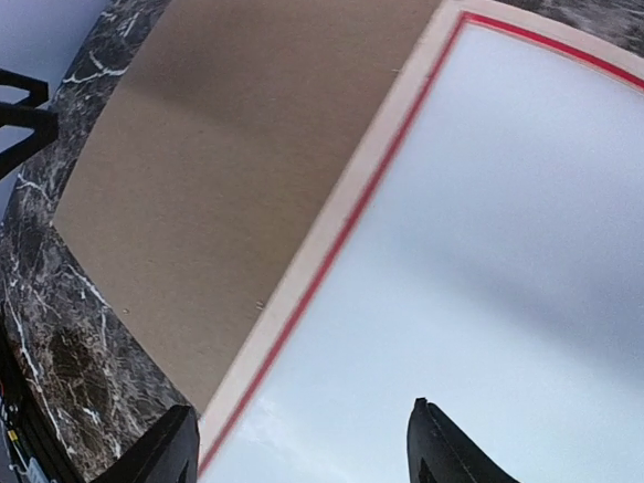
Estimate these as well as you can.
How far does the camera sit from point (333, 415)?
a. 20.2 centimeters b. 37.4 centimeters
a
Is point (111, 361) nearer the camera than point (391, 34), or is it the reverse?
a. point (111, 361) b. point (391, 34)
b
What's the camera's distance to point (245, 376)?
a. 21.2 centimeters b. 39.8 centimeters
a
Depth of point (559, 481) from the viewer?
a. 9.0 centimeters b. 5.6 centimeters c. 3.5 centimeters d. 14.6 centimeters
d
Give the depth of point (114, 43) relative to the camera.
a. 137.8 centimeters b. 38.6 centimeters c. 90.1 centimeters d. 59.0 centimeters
b
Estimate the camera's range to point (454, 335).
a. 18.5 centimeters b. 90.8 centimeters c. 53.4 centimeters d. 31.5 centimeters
a
